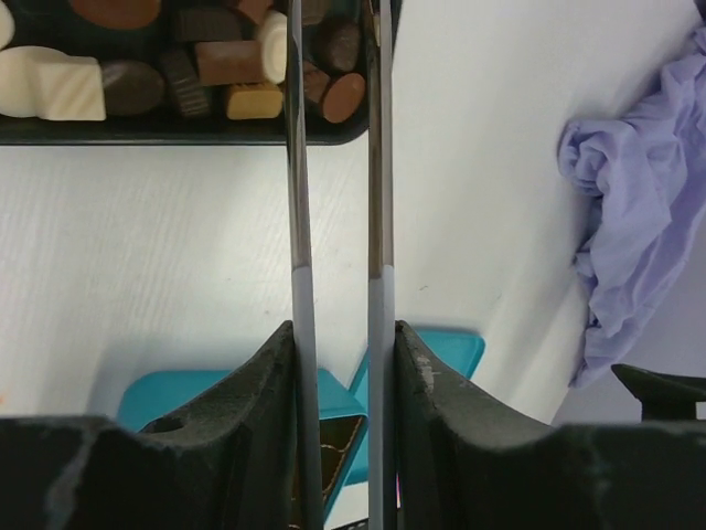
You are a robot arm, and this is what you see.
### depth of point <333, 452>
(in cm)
38.8 cm

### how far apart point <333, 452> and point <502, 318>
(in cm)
28.8 cm

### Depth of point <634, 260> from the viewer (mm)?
566 mm

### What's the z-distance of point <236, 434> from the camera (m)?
0.064 m

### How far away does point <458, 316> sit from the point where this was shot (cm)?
51.5 cm

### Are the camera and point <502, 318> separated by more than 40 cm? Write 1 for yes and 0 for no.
1

